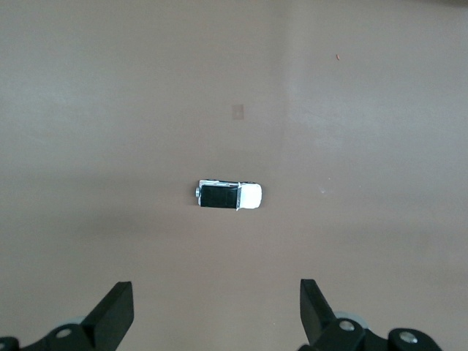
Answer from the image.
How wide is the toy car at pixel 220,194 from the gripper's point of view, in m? 0.052 m
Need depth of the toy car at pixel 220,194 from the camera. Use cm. 55.2 cm
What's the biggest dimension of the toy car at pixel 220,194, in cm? 13.3 cm
